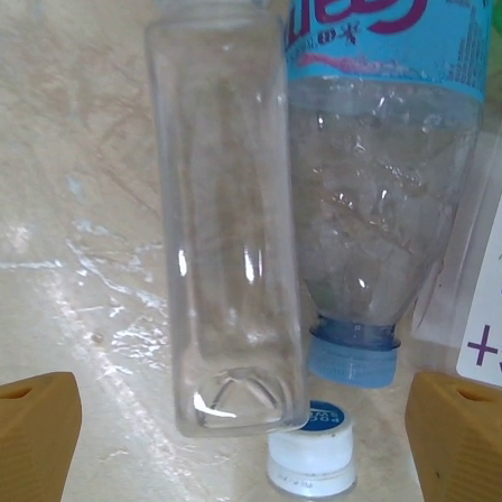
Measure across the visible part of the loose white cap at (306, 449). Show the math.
Real span ~ 2.9 cm
Edge pixels: (268, 449), (352, 449)
Span in the image = 352 - 268 = 84 px
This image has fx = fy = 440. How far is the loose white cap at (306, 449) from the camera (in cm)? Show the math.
Depth = focal length * real span / span in the image = 440 * 2.9 / 84 = 15.2 cm
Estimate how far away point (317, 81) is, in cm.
14.3
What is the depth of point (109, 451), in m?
0.190
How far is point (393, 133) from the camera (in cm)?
14.4
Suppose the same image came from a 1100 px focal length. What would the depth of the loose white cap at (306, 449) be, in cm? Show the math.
Depth = focal length * real span / span in the image = 1100 * 2.9 / 84 = 38.0 cm
